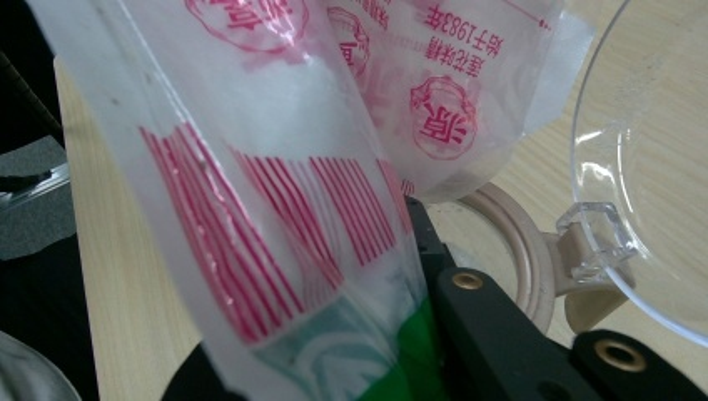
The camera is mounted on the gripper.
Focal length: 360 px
Question: I'd like to know how much farther point [47, 249] is than point [523, 229] from where the camera is.
Answer: 10.9 in

Question: Based on this photo, what's the distance between point [47, 249] and point [55, 286]?
Answer: 2.9 in

Question: Please report the distance between the lens and point [598, 358].
Answer: 2.1 in

Question: What distance is point [55, 286] from the camera at?
Answer: 13.5 in

Question: What's the camera's distance to point [37, 314]?
Answer: 12.8 in

